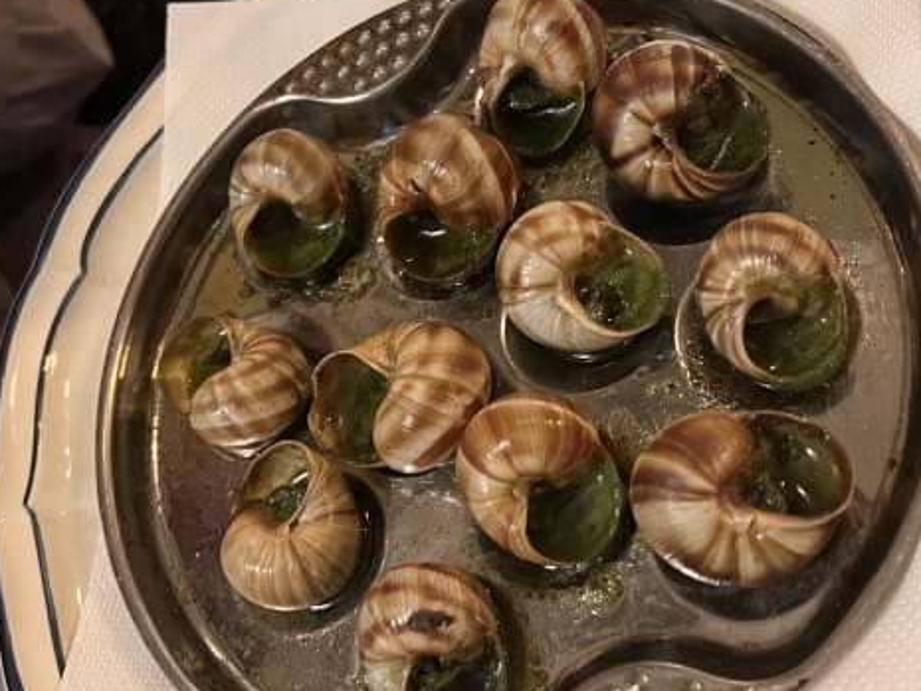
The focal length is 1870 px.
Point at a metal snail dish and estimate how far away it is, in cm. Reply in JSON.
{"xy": [521, 410], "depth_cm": 40.5}
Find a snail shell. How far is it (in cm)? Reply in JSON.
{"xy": [739, 493], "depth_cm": 38.7}
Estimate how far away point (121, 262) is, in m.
0.490
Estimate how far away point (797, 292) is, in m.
0.404
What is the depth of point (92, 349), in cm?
48.4
